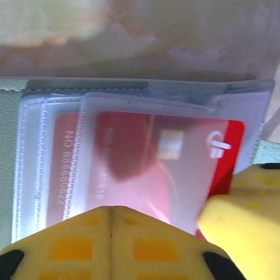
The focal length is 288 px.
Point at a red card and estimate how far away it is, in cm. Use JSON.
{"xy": [166, 159], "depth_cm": 10.7}
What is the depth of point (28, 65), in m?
0.084
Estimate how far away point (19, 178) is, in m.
0.090
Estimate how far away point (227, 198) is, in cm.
10.4
